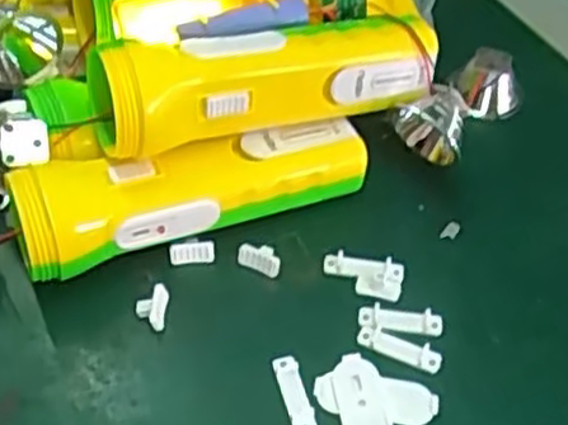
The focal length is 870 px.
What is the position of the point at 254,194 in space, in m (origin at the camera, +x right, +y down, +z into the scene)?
(-0.013, -0.008, 0.402)

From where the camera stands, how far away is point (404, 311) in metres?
0.393

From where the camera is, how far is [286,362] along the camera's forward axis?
14.51 inches

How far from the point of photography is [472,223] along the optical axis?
0.430 metres

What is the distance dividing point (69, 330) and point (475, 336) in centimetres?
18.0

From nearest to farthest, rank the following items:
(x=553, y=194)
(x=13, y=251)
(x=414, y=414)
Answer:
(x=414, y=414) < (x=13, y=251) < (x=553, y=194)

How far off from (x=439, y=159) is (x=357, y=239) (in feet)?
0.205

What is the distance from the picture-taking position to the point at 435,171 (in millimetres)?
442

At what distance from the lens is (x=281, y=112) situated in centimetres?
40.7

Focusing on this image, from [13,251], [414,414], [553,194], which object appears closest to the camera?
[414,414]

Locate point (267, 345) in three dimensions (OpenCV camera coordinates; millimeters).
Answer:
(-7, 57, 376)

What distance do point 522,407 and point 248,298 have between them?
0.421ft

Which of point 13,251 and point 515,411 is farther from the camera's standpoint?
point 13,251

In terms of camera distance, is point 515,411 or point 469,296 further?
point 469,296

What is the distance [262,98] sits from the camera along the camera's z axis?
0.396 m

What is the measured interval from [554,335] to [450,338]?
0.048 meters

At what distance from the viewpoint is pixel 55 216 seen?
37.7 centimetres

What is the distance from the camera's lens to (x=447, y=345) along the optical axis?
384mm

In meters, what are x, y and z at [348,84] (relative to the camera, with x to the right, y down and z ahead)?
(0.030, -0.060, 0.410)

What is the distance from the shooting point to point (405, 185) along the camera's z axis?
0.441 m

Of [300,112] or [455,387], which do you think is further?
[300,112]

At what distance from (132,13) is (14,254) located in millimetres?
122

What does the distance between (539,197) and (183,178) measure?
7.20 inches
